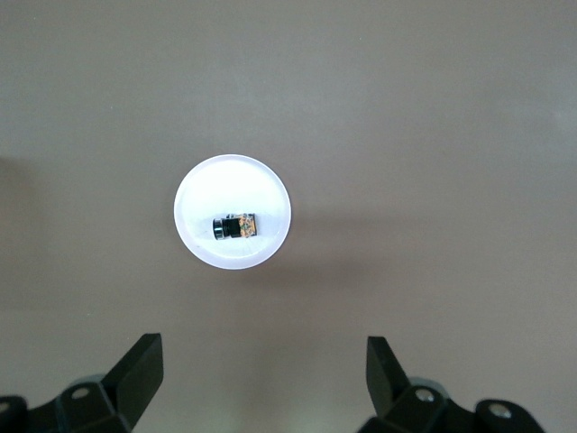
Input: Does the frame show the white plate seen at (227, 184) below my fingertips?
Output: No.
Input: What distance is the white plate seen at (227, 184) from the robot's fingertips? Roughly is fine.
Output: 17 inches.
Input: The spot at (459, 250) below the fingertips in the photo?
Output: No.
